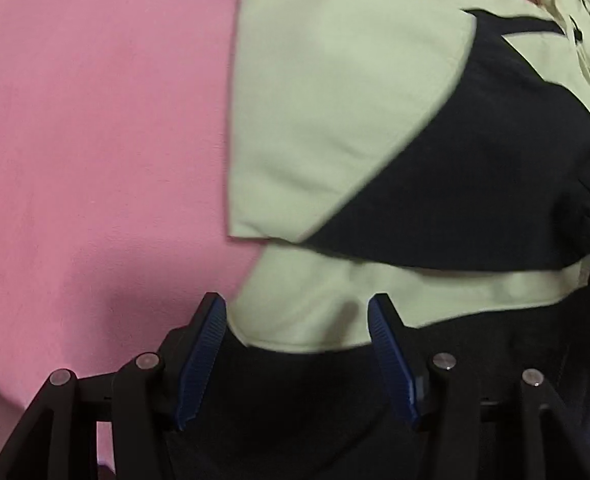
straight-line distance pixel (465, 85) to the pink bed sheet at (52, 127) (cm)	26
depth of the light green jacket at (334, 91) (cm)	14
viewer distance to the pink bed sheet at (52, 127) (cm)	15
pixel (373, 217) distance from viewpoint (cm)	15
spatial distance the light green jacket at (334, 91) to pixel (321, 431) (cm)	17
